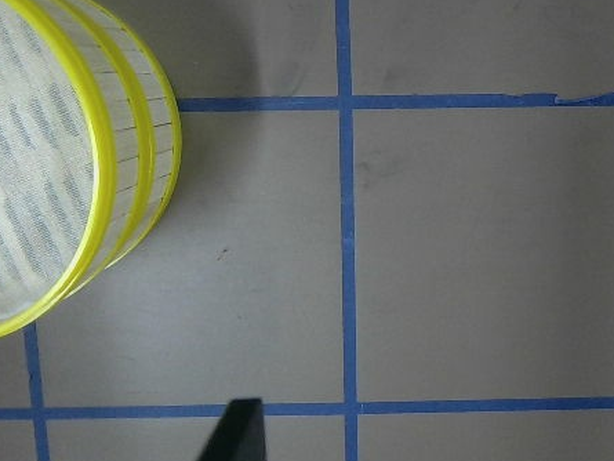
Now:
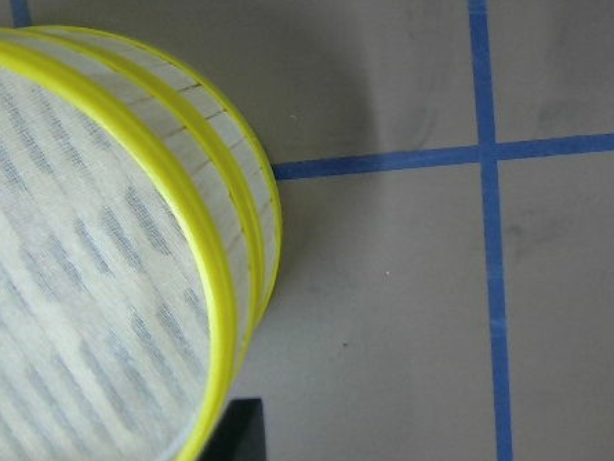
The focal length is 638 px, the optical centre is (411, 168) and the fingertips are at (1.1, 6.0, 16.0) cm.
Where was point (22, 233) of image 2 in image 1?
out of view
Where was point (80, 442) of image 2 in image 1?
out of view
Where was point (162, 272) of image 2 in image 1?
[70, 149]
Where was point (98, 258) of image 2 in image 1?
[24, 135]
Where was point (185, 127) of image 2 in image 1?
[99, 46]
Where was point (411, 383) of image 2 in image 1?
[277, 286]
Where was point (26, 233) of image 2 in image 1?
out of view
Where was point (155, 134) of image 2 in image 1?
[72, 41]
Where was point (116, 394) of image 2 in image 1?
[27, 241]
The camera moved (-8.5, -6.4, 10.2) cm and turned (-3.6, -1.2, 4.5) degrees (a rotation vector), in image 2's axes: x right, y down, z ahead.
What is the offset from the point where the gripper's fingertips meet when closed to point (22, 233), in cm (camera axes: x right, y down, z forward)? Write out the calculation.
Same point in image 1: out of view, so can't triangulate
Estimated depth ≈ 27.0 cm
Right of the camera = (x - centre x) × depth / focal length = (22 - 411) × 27.0 / 638 = -16.5 cm
Down from the camera = (y - centre y) × depth / focal length = (233 - 168) × 27.0 / 638 = 2.8 cm
From the fingertips = (right, down, depth) - fingertips = (-16.5, 2.8, 27.0) - (1.1, 6.0, 16.0) = (-17.6, -3.2, 11.0) cm
Between the fingers? no
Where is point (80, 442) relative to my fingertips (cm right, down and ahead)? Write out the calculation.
Same point in image 1: out of view, so can't triangulate
Estimated depth ≈ 29.1 cm
Right of the camera = (x - centre x) × depth / focal length = (80 - 411) × 29.1 / 638 = -15.1 cm
Down from the camera = (y - centre y) × depth / focal length = (442 - 168) × 29.1 / 638 = 12.5 cm
From the fingertips = (right, down, depth) - fingertips = (-15.1, 12.5, 29.1) - (1.1, 6.0, 16.0) = (-16.2, 6.5, 13.1) cm
Between the fingers? no
